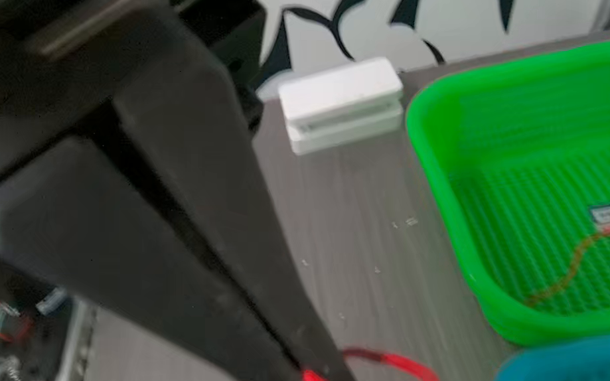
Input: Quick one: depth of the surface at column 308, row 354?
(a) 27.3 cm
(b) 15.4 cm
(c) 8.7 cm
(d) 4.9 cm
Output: (c) 8.7 cm
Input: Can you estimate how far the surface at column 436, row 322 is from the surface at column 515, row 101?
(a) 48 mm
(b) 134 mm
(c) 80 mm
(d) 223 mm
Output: (d) 223 mm
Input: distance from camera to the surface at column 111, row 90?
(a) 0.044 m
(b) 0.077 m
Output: (b) 0.077 m
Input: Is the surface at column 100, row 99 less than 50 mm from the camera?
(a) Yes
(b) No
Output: (b) No
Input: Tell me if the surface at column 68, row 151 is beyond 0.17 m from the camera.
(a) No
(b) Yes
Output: (a) No
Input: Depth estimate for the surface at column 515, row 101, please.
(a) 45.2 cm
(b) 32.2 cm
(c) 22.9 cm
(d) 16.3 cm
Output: (a) 45.2 cm
